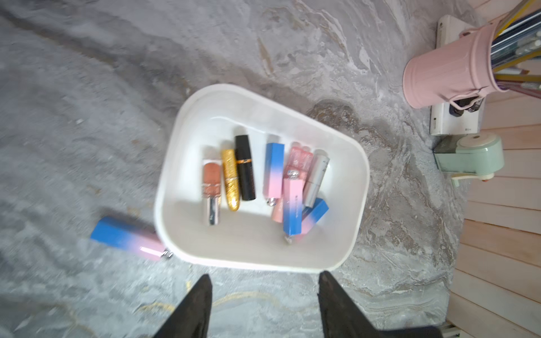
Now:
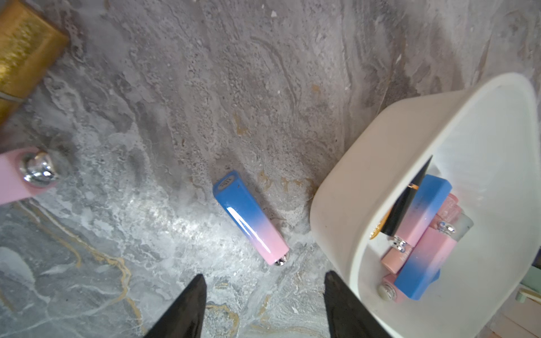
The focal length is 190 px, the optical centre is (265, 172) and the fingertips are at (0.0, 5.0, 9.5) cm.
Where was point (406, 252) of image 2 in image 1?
[280, 203]
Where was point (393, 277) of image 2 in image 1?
[282, 226]
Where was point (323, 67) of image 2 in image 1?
[133, 127]
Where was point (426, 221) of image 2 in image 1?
[279, 176]
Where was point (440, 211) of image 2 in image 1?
[292, 163]
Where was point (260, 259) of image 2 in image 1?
[161, 261]
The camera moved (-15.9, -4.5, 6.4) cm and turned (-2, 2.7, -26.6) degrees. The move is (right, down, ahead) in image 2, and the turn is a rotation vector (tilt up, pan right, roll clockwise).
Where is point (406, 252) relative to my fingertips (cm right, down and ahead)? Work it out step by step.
Match in image 1: (280, 203)
Lens distortion: small
Without the rotation = (280, 203) rotated by (2, -2.7, 26.6) degrees = (257, 198)
Disparity in x = 257 - 406 = -149 px
Pixels from centre = 257 - 265 = -8 px
Depth = (focal length * move right - pixels from centre * move ahead) / disparity = (190 * (-15.9) - (-8) * 6.4) / (-149) = (-3021 - (-51.2)) / (-149) = -2969.8 / (-149) = 19.9 cm
Right of the camera ≈ 14.8 cm
Down from the camera ≈ 7.8 cm
From the fingertips = (right, down, depth) - fingertips = (14.8, 7.8, 19.9) - (0.0, 5.0, 9.5) = (14.8, 2.8, 10.4) cm
If I closed now, would that point be between the fingertips? no
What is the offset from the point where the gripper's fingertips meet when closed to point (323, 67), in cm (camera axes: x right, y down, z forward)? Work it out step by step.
Match in image 1: (133, 127)
Lens distortion: small
Without the rotation = (133, 127) rotated by (2, -2.7, 26.6) degrees = (155, 59)
Disparity in x = 155 - 323 = -168 px
Pixels from centre = 155 - 265 = -110 px
Depth = (focal length * move right - pixels from centre * move ahead) / disparity = (190 * (-15.9) - (-110) * 6.4) / (-168) = (-3021 - (-704)) / (-168) = -2317 / (-168) = 13.8 cm
Right of the camera ≈ 4.2 cm
Down from the camera ≈ -7.2 cm
From the fingertips = (right, down, depth) - fingertips = (4.2, -7.2, 13.8) - (0.0, 5.0, 9.5) = (4.2, -12.2, 4.3) cm
If I closed now, would that point be between the fingertips? no
